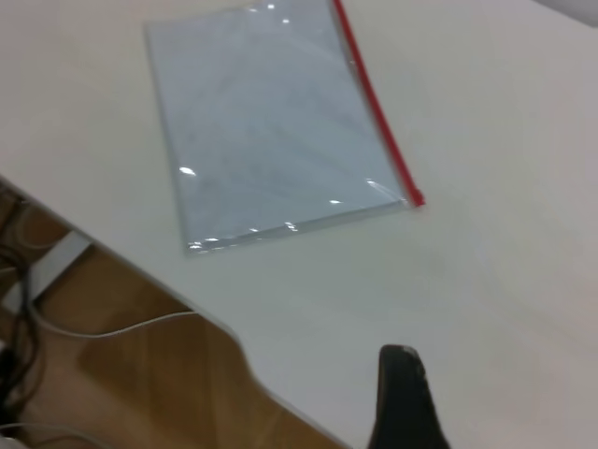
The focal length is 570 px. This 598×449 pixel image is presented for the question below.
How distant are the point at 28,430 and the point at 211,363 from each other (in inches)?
15.50

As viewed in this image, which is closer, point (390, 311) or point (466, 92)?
point (390, 311)

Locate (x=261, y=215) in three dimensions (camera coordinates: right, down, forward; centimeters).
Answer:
(-3.2, -1.3, 55.6)

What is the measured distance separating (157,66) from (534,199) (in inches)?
17.02

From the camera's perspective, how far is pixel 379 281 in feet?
1.723

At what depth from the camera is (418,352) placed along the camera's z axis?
493mm

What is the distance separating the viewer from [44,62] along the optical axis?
0.649 meters

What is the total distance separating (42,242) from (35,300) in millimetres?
150

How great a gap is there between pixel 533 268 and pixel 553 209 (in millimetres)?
75

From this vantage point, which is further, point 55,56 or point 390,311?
point 55,56

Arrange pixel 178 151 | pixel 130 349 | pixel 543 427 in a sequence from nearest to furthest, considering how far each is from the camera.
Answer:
1. pixel 543 427
2. pixel 178 151
3. pixel 130 349

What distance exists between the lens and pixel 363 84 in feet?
2.124

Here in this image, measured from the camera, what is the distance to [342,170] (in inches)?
23.11

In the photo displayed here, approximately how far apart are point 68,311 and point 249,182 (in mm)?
917

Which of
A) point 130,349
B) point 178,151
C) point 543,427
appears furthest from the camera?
point 130,349

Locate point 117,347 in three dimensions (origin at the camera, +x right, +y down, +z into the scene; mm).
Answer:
(-396, 265, 1283)

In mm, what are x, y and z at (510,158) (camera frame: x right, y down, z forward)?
(228, -75, 604)

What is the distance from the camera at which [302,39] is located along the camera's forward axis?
680 mm

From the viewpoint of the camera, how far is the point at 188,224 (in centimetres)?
54.7

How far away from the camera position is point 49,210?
0.552 metres

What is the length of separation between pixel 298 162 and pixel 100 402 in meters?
0.875

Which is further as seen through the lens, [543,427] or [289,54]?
[289,54]

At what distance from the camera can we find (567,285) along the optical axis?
531 millimetres
